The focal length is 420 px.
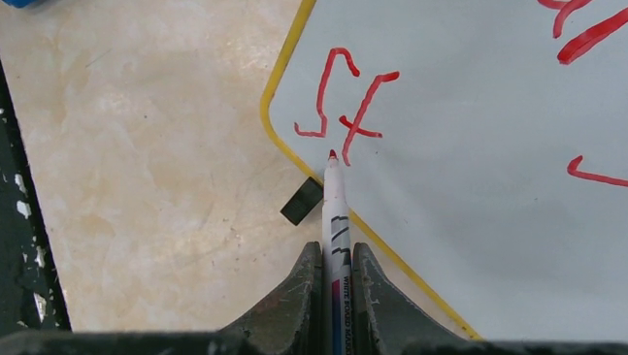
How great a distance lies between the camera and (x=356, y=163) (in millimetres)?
215

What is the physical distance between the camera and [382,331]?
7.2 cm

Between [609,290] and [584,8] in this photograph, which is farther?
[609,290]

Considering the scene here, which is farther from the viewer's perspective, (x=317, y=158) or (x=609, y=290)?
(x=317, y=158)

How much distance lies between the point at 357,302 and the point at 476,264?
0.128 metres

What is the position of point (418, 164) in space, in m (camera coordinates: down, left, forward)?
(-0.006, -0.049, 0.190)

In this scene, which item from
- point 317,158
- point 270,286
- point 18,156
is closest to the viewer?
point 317,158

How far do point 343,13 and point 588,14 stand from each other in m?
0.092

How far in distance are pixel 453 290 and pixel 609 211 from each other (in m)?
0.094

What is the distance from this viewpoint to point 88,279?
0.269 metres

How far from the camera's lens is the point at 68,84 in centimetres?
28.4

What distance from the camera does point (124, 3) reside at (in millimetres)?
288

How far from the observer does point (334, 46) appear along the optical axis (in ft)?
0.614

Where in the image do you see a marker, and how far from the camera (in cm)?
(335, 211), 15.4 cm

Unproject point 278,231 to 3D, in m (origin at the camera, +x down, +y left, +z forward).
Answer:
(0.034, 0.022, 0.263)

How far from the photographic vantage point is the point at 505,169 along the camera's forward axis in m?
0.164

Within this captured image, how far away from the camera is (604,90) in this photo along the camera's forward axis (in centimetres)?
12.9

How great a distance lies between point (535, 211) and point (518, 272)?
3.6cm
